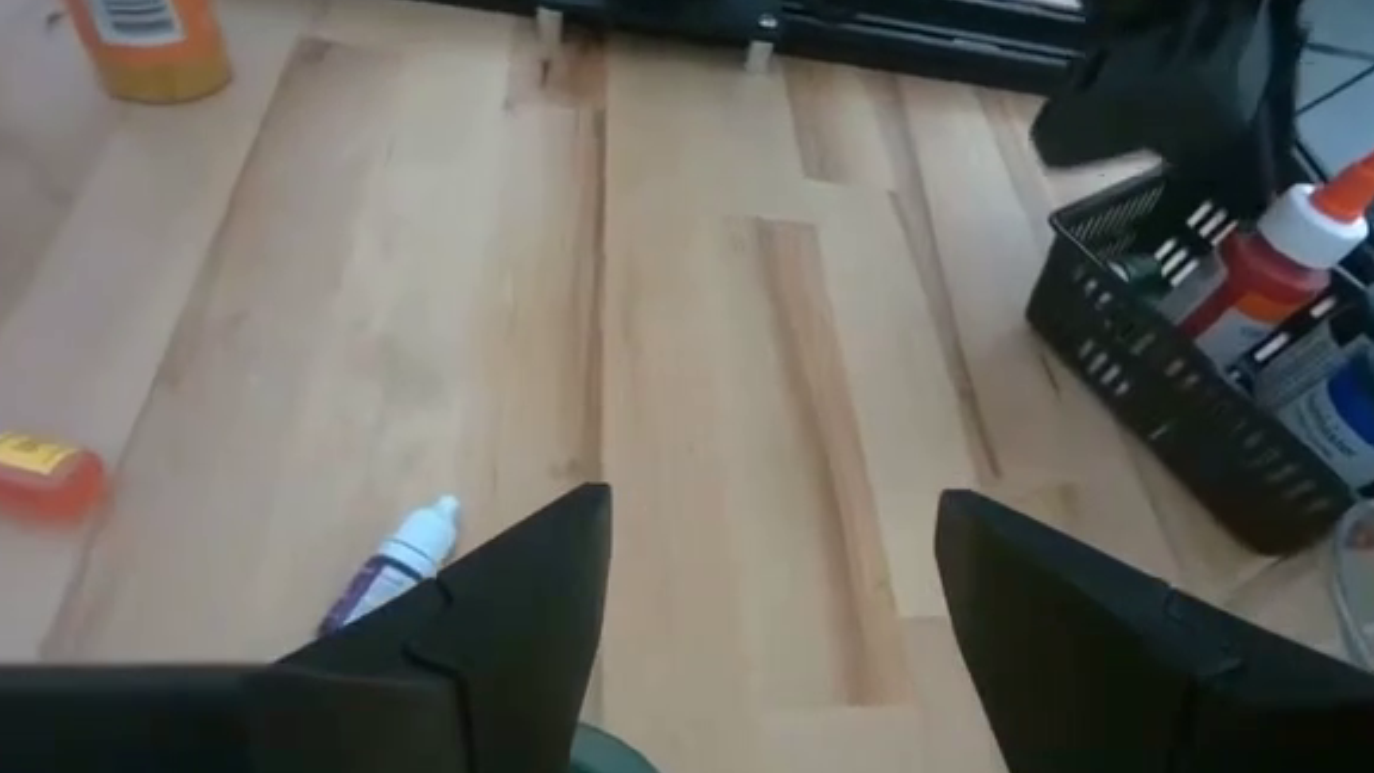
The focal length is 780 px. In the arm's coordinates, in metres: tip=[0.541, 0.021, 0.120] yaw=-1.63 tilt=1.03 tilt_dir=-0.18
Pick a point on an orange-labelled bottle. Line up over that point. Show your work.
Orange-labelled bottle: at (36, 475)
Where the gripper would land: (664, 733)
Offset right in the picture ~ -0.167 m
Offset up in the picture ~ 0.049 m
Picture right, in the arm's axes = (cos(yaw), sin(yaw)) = (cos(-1.63), sin(-1.63)) = (-0.059, -0.998)
Picture up, in the arm's axes = (-sin(yaw), cos(yaw)) = (0.998, -0.059)
Move = offset right * picture right + offset up * picture up = -0.167 * (-0.059, -0.998) + 0.049 * (0.998, -0.059) = (0.059, 0.164) m
New position = tip + move = (0.541, 0.021) + (0.059, 0.164) = (0.600, 0.185) m
Distance to move = sqrt(0.059**2 + 0.164**2) = 0.174 m
Lined up before the move (within 0.02 m)? 0.174 >= 0.02, so no
